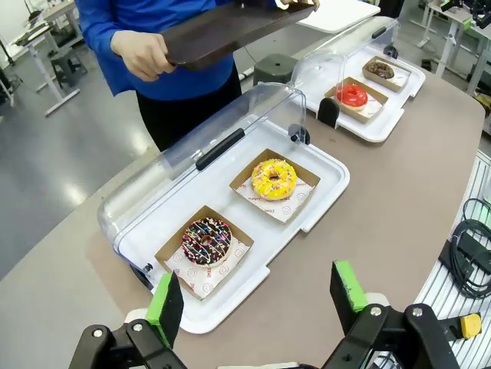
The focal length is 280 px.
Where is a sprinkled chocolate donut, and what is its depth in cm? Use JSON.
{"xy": [207, 238], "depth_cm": 49.7}
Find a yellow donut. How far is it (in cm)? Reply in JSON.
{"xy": [273, 177], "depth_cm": 59.4}
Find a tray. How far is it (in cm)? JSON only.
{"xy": [200, 188], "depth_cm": 60.1}
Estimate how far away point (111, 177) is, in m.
1.847
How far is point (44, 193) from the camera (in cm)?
182.9
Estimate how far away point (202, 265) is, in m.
0.484
